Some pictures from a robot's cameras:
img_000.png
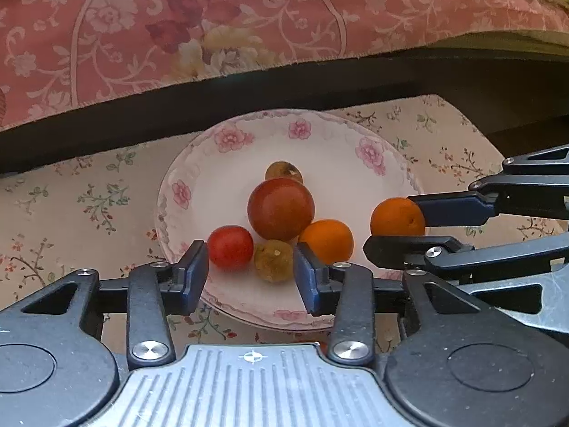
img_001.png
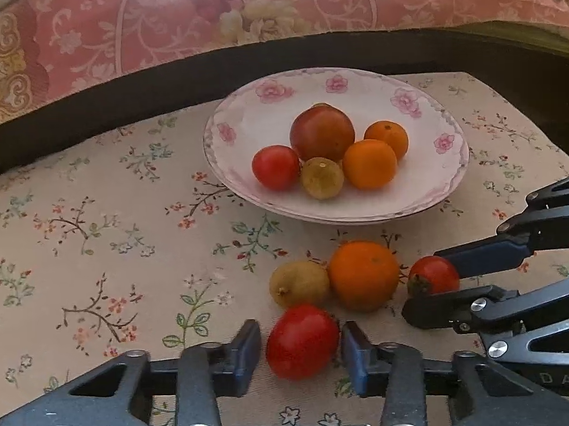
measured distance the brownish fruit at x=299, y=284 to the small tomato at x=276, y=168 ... 7.8 centimeters
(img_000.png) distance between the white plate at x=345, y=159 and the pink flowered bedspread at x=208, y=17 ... 16.2 centimeters
